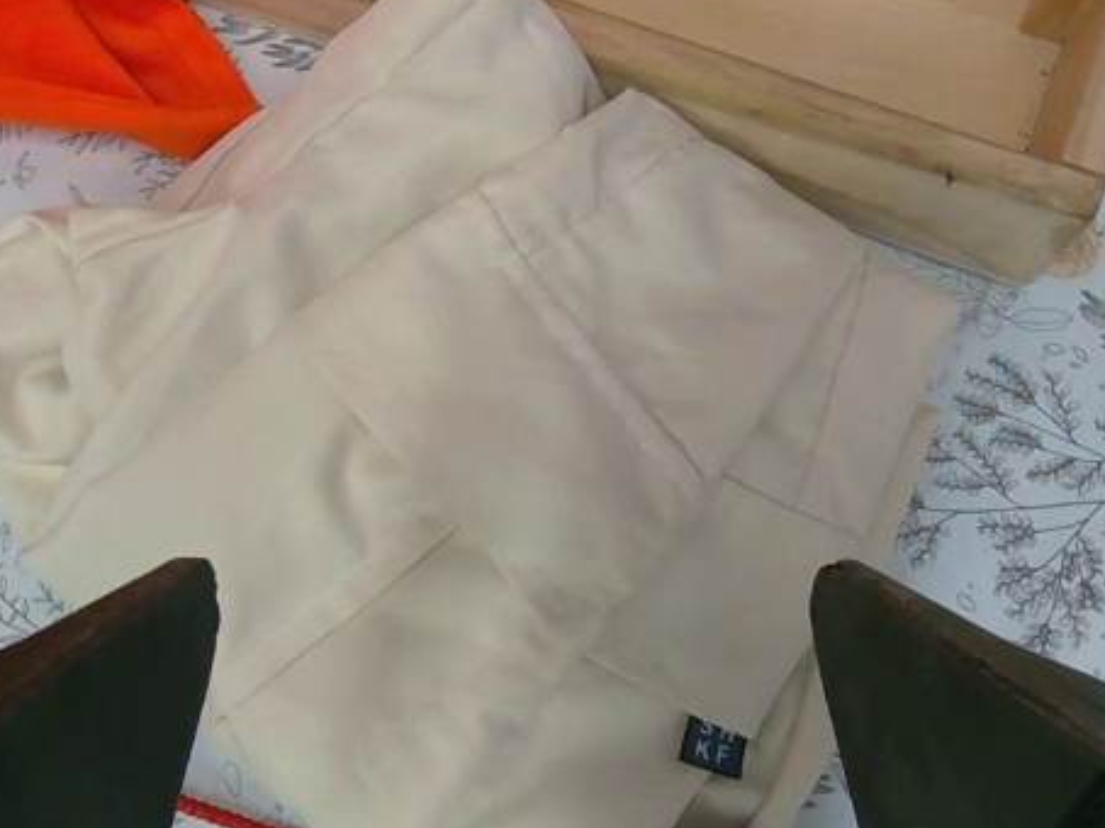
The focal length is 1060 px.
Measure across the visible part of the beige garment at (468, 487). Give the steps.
Actual size ≈ 24.1 cm
Edges: (243, 772), (733, 154)
Size in the image = √((733 − 243)² + (772 − 154)²) = 789 px
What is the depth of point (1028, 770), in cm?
8.8
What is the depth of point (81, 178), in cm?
38.8
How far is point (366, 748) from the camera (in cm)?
29.8
